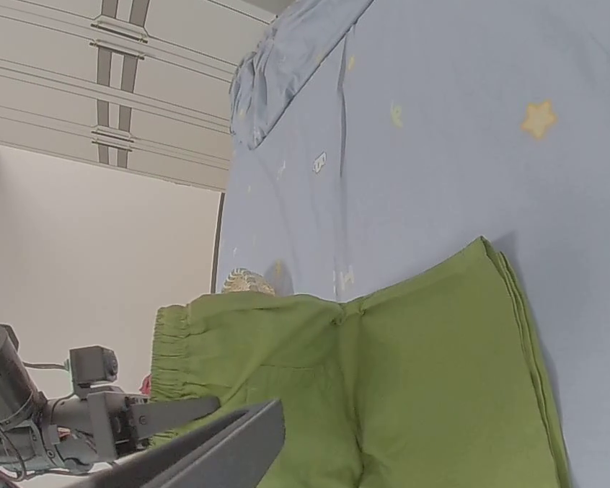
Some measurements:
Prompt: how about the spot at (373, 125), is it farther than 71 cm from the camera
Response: No.

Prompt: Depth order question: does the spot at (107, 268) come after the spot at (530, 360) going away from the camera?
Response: Yes.

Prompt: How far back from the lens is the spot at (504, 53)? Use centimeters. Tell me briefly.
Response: Roughly 30.0 cm.

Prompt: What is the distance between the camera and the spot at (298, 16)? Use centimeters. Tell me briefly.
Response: 83.3 cm, roughly.

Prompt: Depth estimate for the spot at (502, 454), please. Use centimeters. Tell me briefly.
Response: Roughly 23.6 cm from the viewpoint.

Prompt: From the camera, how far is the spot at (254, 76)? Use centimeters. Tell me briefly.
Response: Somewhere near 120.8 cm.

